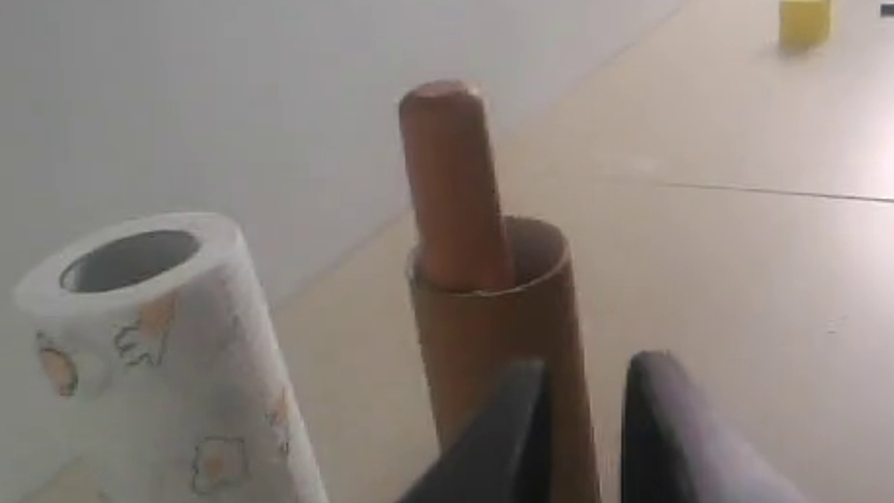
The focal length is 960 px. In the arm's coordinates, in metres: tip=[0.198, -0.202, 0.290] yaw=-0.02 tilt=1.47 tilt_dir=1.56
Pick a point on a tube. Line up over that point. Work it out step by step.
Tube: pixel (503, 312)
Where the gripper would land: below the image
Error right in the image ≈ -0.033 m
Error up in the image ≈ 0.135 m
Image right, in the arm's axes = (cos(yaw), sin(yaw)) = (cos(-0.02), sin(-0.02)) = (1.000, -0.020)
Image up, in the arm's axes = (-sin(yaw), cos(yaw)) = (0.020, 1.000)
Move = error right * image right + error up * image up = -0.033 * (1.000, -0.020) + 0.135 * (0.020, 1.000) = (-0.030, 0.136) m
Goal = tip + move = (0.198, -0.202) + (-0.030, 0.136) = (0.168, -0.066) m
Length of the move = sqrt((-0.030)^2 + 0.136^2) = 0.139 m
Lined up to begin with (within 0.02 m)? 0.139 >= 0.02, so no
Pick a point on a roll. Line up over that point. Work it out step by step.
Roll: pixel (172, 392)
Where the gripper would land: below the image
Error right in the image ≈ -0.164 m
Error up in the image ≈ 0.188 m
Image right, in the arm's axes = (cos(yaw), sin(yaw)) = (cos(-0.02), sin(-0.02)) = (1.000, -0.020)
Image up, in the arm's axes = (-sin(yaw), cos(yaw)) = (0.020, 1.000)
Move = error right * image right + error up * image up = -0.164 * (1.000, -0.020) + 0.188 * (0.020, 1.000) = (-0.160, 0.191) m
Goal = tip + move = (0.198, -0.202) + (-0.160, 0.191) = (0.038, -0.011) m
Length of the move = sqrt((-0.160)^2 + 0.191^2) = 0.249 m
Lined up to begin with (within 0.02 m)? 0.249 >= 0.02, so no
